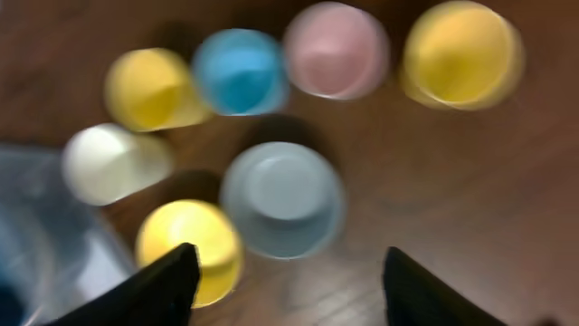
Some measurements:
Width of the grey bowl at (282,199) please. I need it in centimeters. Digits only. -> 12.4
